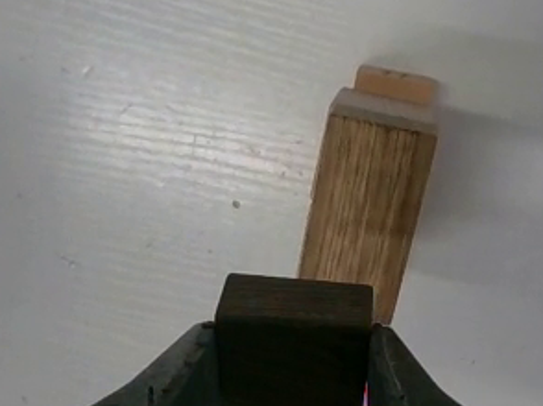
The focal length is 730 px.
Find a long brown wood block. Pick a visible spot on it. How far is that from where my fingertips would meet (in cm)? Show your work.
Where the fingertips would meet: at (294, 343), depth: about 14.9 cm
Long brown wood block: at (381, 141), depth: about 19.4 cm
Ahead = object depth - fingertip depth = 19.4 - 14.9 = 4.5 cm
Right of the fingertips: about 2.2 cm
Down from the fingertips: about -4.8 cm
Straight-line distance = sqrt(ahead^2 + right^2 + down^2) = sqrt(4.5^2 + 2.2^2 + (-4.8)^2) = 6.9 cm
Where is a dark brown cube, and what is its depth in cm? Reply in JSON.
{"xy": [294, 338], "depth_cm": 13.9}
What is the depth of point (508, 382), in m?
0.285
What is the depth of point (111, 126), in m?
0.266
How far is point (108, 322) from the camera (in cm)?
30.0
